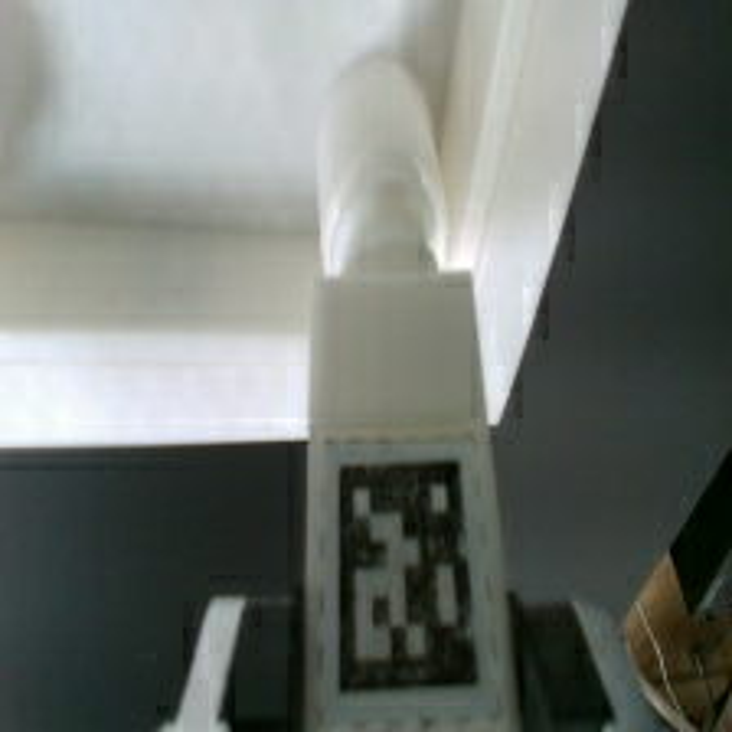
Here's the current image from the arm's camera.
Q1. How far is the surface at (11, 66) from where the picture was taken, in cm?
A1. 13.0 cm

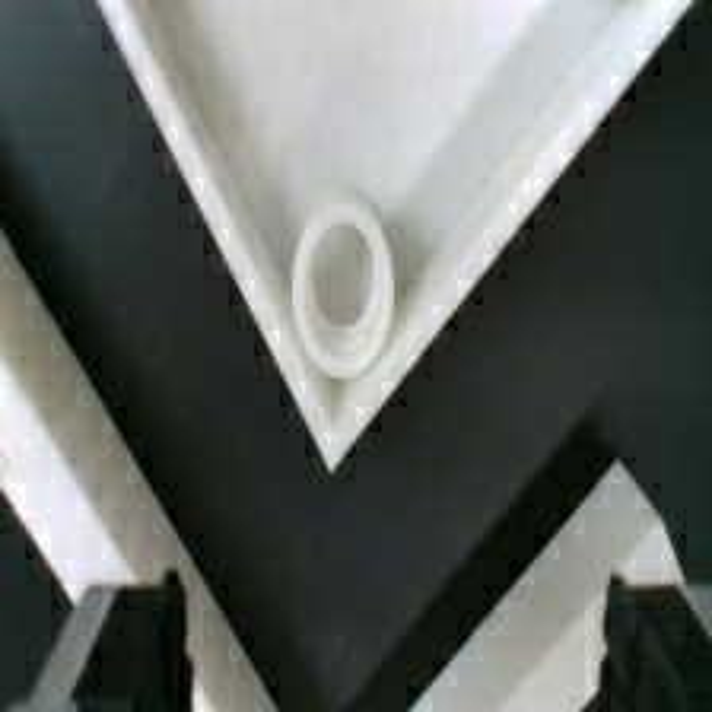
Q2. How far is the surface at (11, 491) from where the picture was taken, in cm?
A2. 16.7 cm

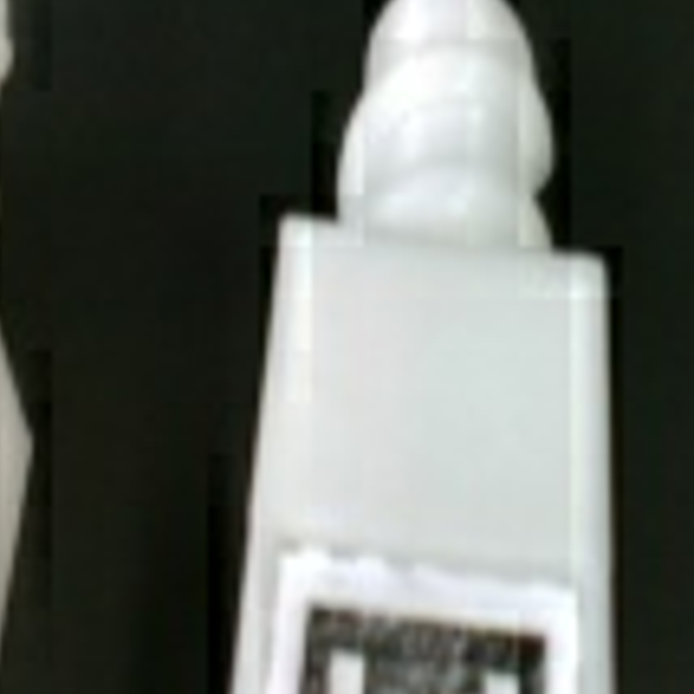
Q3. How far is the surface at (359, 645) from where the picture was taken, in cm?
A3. 8.1 cm

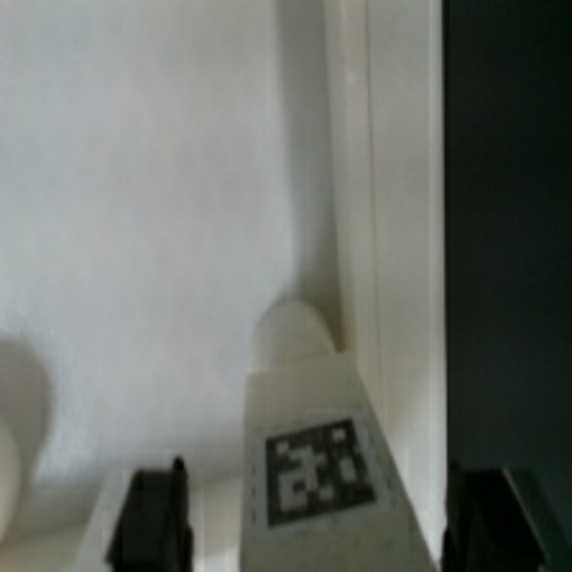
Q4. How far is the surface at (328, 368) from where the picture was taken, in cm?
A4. 11.0 cm

